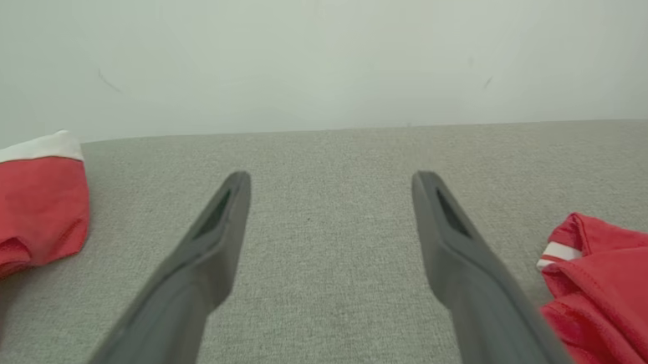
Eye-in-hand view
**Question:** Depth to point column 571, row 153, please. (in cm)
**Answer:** 39.5 centimeters

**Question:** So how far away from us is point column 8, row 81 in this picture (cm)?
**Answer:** 56.6 centimeters

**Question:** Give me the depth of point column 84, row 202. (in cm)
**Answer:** 30.4 centimeters

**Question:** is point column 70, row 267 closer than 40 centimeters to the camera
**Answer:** Yes

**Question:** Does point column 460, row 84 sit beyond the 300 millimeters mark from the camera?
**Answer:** Yes

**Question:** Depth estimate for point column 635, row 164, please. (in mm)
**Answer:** 373 millimeters

